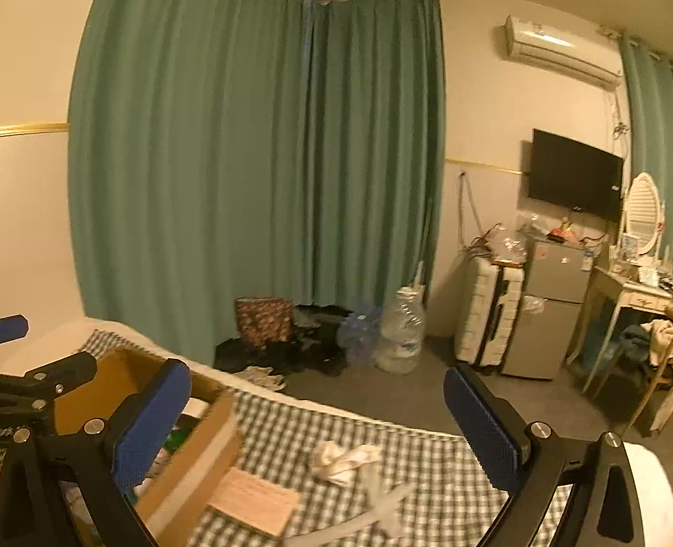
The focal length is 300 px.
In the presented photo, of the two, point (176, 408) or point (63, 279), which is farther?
point (63, 279)

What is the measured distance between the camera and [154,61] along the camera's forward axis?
715mm

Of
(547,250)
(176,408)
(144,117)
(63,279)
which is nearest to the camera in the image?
(176,408)

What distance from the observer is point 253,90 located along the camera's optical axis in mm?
1318

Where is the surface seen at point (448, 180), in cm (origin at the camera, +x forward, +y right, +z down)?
(172.7, 69.1, -56.7)

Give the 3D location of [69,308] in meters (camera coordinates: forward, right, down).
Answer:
(0.587, -0.723, 0.096)

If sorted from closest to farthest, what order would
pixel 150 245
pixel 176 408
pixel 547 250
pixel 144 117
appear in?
1. pixel 176 408
2. pixel 144 117
3. pixel 150 245
4. pixel 547 250

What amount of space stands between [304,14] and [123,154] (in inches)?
67.91

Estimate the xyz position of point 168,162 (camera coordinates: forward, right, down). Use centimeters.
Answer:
(90.5, -58.8, -39.5)

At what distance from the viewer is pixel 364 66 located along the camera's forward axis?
5.620 feet

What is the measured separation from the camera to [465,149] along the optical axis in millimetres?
1641

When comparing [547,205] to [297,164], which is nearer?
[547,205]

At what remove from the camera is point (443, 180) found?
1.736 metres

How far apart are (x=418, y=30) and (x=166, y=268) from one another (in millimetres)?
2045

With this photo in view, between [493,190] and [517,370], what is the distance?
1.068 meters

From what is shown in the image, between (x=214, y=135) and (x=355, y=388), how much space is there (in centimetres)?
135.9

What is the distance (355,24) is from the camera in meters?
1.579

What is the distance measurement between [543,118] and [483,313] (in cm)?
127.6

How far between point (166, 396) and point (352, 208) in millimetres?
1976

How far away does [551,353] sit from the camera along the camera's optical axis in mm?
1373

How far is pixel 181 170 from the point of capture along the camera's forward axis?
3.280 feet

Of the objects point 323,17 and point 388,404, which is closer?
point 388,404

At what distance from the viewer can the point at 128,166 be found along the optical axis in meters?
0.769
